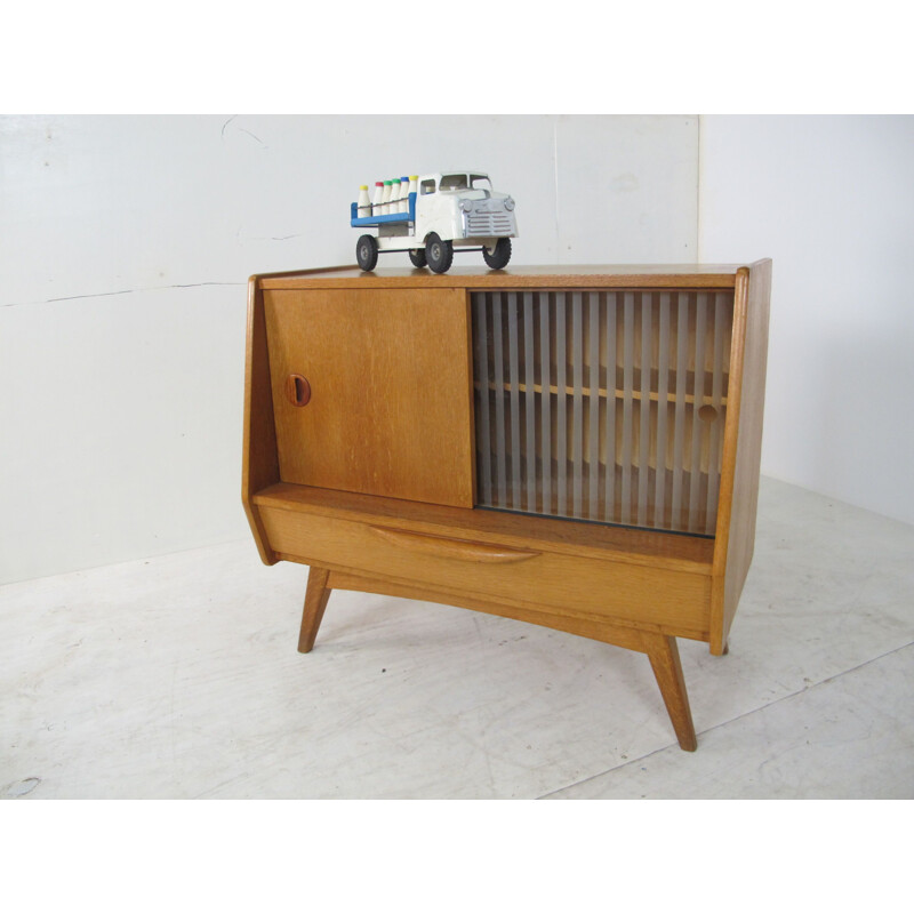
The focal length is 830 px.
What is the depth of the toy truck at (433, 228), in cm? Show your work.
Edge pixels: (350, 225), (516, 215)
Real size ≈ 35.4 cm
Size in the image = √((516 - 350)² + (225 - 215)²) = 166 px
Distance = focal length · real size / size in the image = 830 · 35.4 / 166 = 177.0 cm
